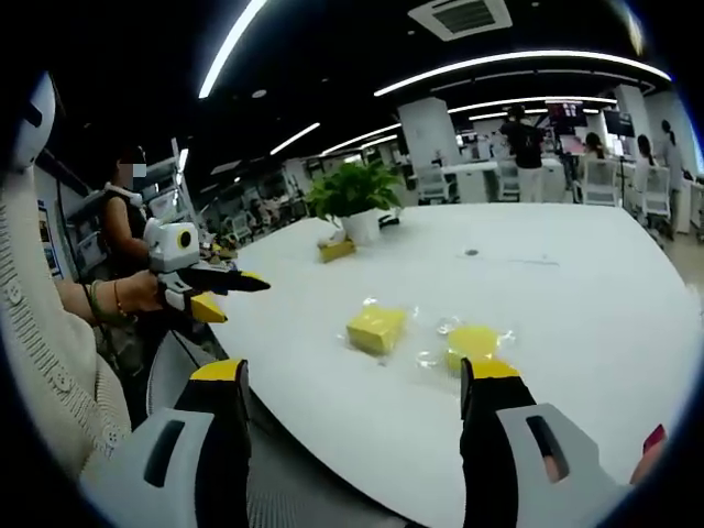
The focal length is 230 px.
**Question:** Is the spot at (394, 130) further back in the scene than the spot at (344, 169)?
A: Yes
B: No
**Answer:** A

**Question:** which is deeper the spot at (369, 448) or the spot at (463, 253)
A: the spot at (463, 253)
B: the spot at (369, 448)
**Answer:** A

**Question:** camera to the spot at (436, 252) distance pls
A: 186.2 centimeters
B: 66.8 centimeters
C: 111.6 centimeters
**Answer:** B

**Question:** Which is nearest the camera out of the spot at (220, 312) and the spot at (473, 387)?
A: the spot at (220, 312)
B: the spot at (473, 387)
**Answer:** B

